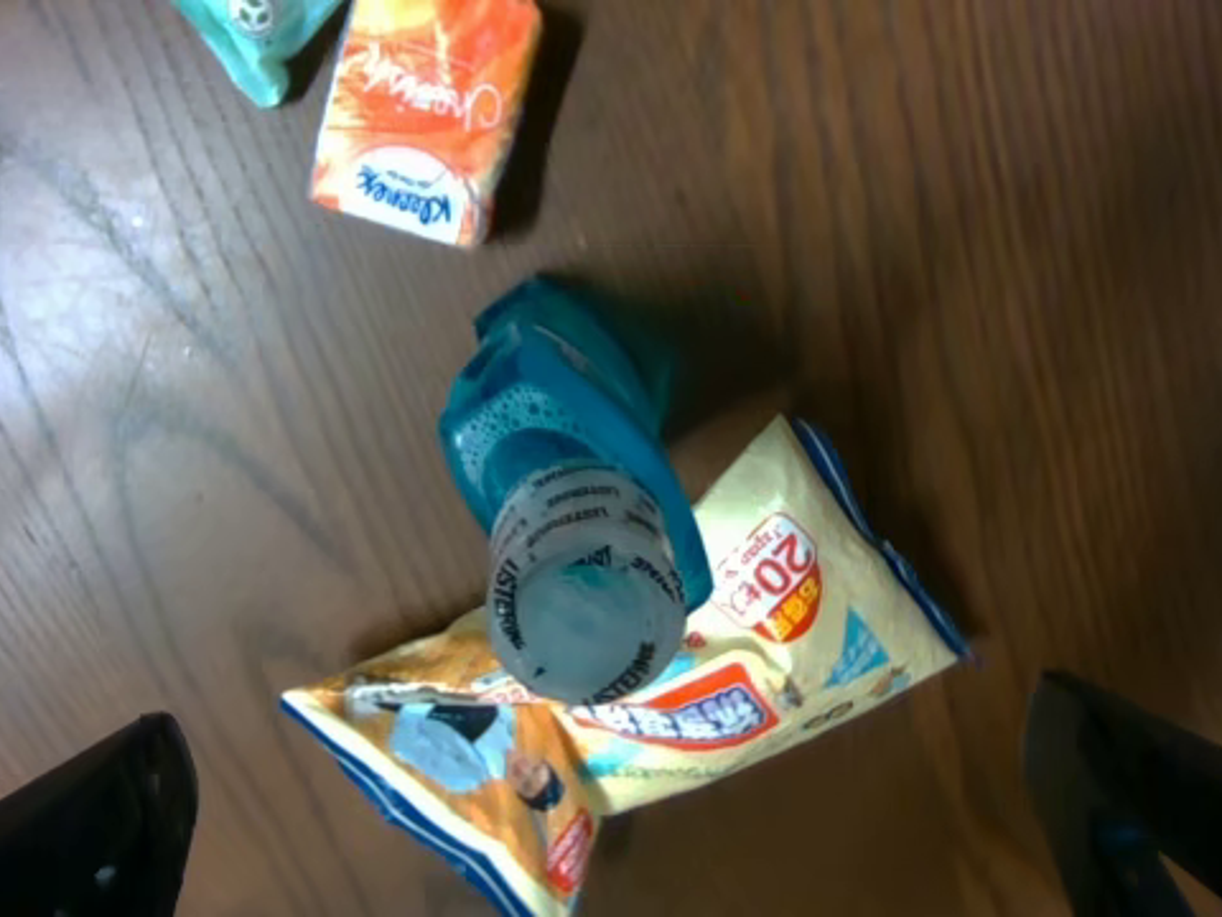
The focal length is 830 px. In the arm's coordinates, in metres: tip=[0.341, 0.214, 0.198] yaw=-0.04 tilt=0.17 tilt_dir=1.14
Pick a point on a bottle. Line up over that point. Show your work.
Bottle: pixel (556, 403)
Going straight down, the gripper lands at: (567, 630)
Offset right in the image ~ 0.000 m
Offset up in the image ~ 0.025 m
Image right, in the arm's axes = (cos(yaw), sin(yaw)) = (cos(-0.04), sin(-0.04)) = (0.999, -0.040)
Image up, in the arm's axes = (-sin(yaw), cos(yaw)) = (0.040, 0.999)
Move = offset right * image right + offset up * image up = 0.000 * (0.999, -0.040) + 0.025 * (0.040, 0.999) = (0.001, 0.025) m
New position = tip + move = (0.341, 0.214) + (0.001, 0.025) = (0.342, 0.239) m
Length of the move = sqrt(0.001**2 + 0.025**2) = 0.025 m
Already lined up (within 0.02 m)? 0.025 >= 0.02, so no
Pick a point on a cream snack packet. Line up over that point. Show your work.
Cream snack packet: pixel (495, 767)
Going straight down, the gripper lands at: (567, 630)
Offset right in the image ~ -0.020 m
Offset up in the image ~ -0.135 m
Image right, in the arm's axes = (cos(yaw), sin(yaw)) = (cos(-0.04), sin(-0.04)) = (0.999, -0.040)
Image up, in the arm's axes = (-sin(yaw), cos(yaw)) = (0.040, 0.999)
Move = offset right * image right + offset up * image up = -0.020 * (0.999, -0.040) + (-0.135) * (0.040, 0.999) = (-0.025, -0.134) m
New position = tip + move = (0.341, 0.214) + (-0.025, -0.134) = (0.316, 0.080) m
Length of the move = sqrt((-0.025)**2 + (-0.134)**2) = 0.136 m
Already lined up (within 0.02 m)? 0.136 >= 0.02, so no
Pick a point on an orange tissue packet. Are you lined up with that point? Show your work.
Orange tissue packet: pixel (431, 72)
Going straight down, the gripper lands at: (567, 630)
Offset right in the image ~ -0.033 m
Offset up in the image ~ 0.101 m
Image right, in the arm's axes = (cos(yaw), sin(yaw)) = (cos(-0.04), sin(-0.04)) = (0.999, -0.040)
Image up, in the arm's axes = (-sin(yaw), cos(yaw)) = (0.040, 0.999)
Move = offset right * image right + offset up * image up = -0.033 * (0.999, -0.040) + 0.101 * (0.040, 0.999) = (-0.029, 0.102) m
New position = tip + move = (0.341, 0.214) + (-0.029, 0.102) = (0.312, 0.316) m
Length of the move = sqrt((-0.029)**2 + 0.102**2) = 0.106 m
Lined up (within 0.02 m)? 0.106 >= 0.02, so no
